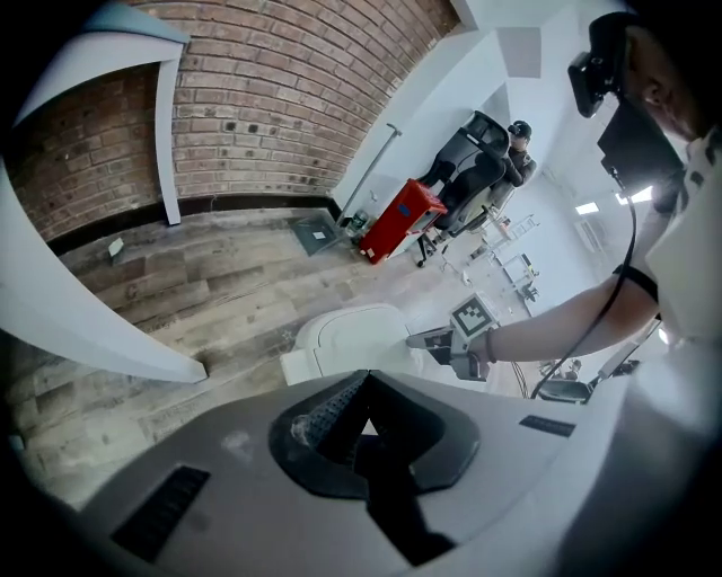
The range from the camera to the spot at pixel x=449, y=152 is 91.2cm.
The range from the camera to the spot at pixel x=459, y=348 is 28.6cm.
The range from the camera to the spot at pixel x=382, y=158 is 79.1cm.
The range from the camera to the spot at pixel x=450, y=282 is 174.1cm.
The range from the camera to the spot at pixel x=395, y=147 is 74.9cm.
